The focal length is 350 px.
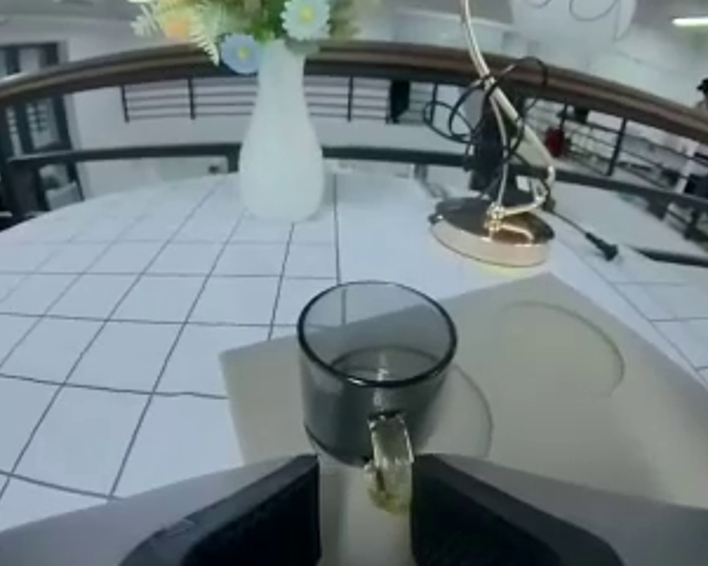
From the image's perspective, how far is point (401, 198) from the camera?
1.673 feet

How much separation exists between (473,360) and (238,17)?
313mm

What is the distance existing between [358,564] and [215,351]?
16.7 cm

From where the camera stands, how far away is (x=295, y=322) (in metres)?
0.258

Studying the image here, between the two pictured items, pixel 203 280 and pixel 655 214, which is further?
pixel 655 214

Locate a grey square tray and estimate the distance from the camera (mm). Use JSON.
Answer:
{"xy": [631, 414], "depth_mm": 139}

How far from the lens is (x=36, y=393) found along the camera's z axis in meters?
0.176

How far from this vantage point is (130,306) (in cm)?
25.7

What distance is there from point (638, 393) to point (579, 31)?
32.0 centimetres

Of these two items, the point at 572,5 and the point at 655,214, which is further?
the point at 655,214

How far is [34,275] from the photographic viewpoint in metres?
0.281

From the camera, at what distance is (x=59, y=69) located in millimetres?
593

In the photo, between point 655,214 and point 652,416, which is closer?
point 652,416

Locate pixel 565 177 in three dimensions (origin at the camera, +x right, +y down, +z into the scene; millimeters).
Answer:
(501, -252, 751)

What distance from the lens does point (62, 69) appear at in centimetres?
59.4

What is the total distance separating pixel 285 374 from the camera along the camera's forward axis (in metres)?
0.154

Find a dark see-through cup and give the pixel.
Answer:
(375, 365)

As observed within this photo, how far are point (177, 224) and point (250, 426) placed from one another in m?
0.330

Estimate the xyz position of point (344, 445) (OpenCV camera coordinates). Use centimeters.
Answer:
(-0.3, 5.3, 11.0)
